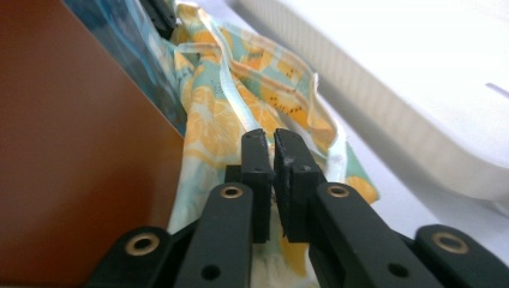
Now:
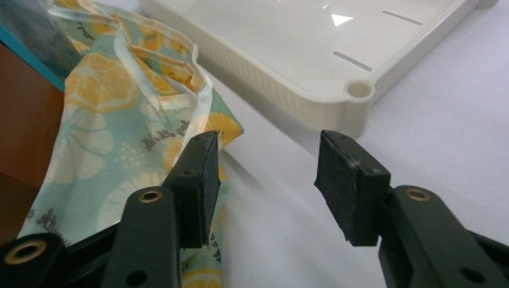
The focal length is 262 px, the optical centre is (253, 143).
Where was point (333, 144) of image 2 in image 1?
on the gripper
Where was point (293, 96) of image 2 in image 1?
[446, 146]
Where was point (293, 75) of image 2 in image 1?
[422, 104]
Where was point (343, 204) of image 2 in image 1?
on the gripper
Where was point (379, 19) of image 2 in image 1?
out of view
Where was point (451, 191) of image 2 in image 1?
out of view
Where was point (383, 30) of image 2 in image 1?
out of view
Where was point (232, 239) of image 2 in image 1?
out of view
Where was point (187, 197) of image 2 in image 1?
on the gripper
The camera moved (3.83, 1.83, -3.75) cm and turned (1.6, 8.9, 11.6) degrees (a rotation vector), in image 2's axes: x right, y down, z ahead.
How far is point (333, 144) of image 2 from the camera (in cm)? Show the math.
In image 1: it moves with the camera, so can't triangulate
Depth by eye ~ 9.2 cm
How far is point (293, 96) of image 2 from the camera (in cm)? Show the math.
In image 1: (446, 146)
Lens distortion: small
With the camera's turn undone = (446, 146) rotated by (-1.6, -8.9, -11.6) degrees = (387, 121)
Shift in x = 387 - 293 = 94 px
Pixels from centre = 387 - 253 = 134 px
Depth = (focal length * move right - pixels from centre * move ahead) / shift = (262 * 3.83 - 134 * (-3.75)) / 94 = (1003.46 - (-502.5)) / 94 = 1505.96 / 94 = 16.0 cm
